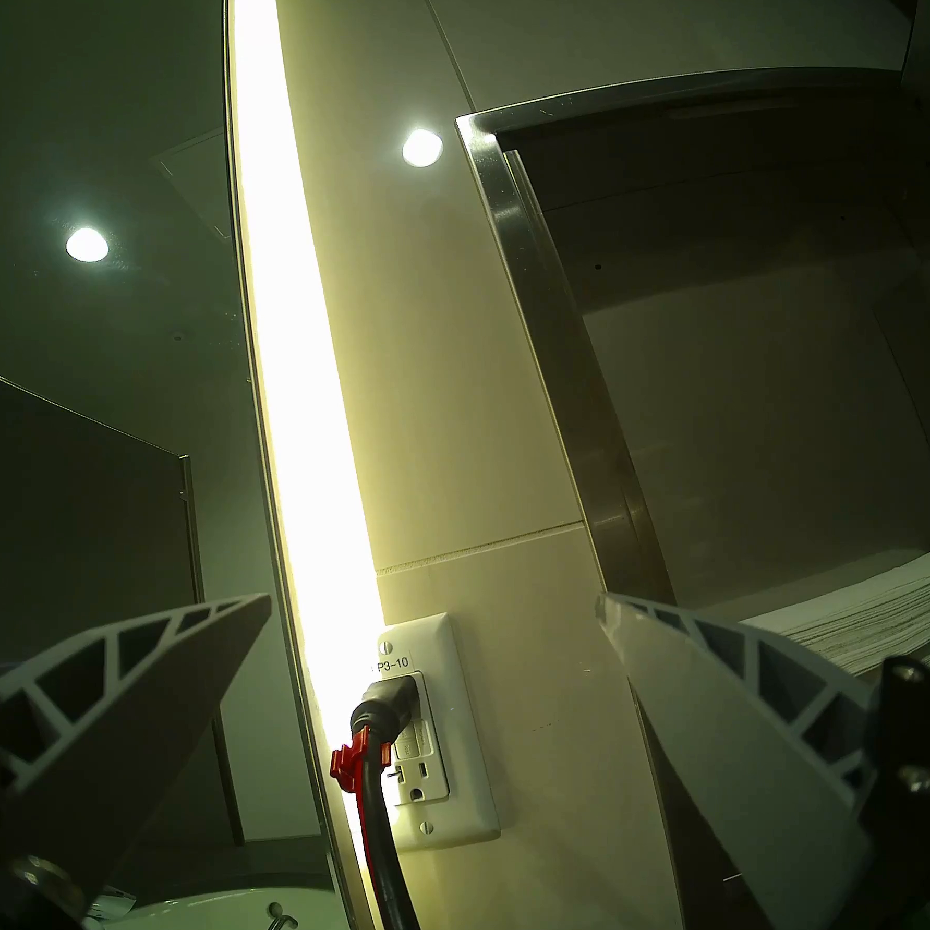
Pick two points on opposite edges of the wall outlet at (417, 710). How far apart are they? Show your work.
Actual size: about 12.1 cm
Endpoints: (397, 624), (450, 845)
Size in the image = sqrt((450 - 397)^2 + (845 - 624)^2) = 227 px
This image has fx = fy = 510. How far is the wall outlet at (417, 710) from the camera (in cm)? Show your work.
Depth = focal length * actual size / size in the image = 510 * 12.1 / 227 = 27.2 cm
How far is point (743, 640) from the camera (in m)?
0.08
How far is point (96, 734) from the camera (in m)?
0.07
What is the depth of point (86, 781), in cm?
6.2
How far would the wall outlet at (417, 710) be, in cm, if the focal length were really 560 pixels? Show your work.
Depth = focal length * actual size / size in the image = 560 * 12.1 / 227 = 29.9 cm
